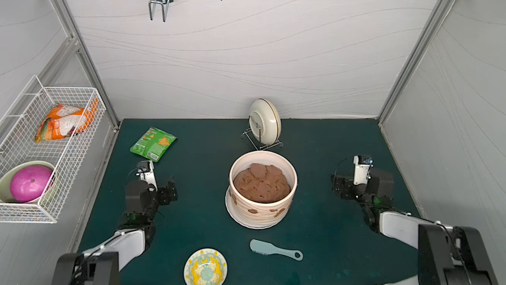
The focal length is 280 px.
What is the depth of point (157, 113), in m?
1.231
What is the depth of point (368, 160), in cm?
81.6
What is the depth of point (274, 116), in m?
0.997
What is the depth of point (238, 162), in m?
0.883
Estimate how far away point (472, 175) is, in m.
0.800
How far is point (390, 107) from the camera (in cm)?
119.2
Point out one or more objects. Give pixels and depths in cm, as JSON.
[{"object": "white ceramic pot with mud", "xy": [262, 189], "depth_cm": 89.0}, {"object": "yellow teal patterned bowl", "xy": [205, 269], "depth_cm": 83.1}, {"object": "green snack packet", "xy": [153, 144], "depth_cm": 111.5}, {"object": "cream plate on rack", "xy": [265, 124], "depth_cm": 101.2}]
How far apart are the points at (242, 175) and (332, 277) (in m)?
0.406
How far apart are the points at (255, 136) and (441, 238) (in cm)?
72.3
